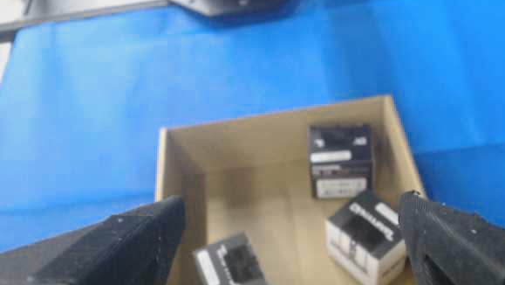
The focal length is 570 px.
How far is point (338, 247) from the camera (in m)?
0.482
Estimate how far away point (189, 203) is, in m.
0.562
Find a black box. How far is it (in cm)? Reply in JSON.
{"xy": [340, 150], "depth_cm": 51.2}
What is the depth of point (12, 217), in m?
0.572
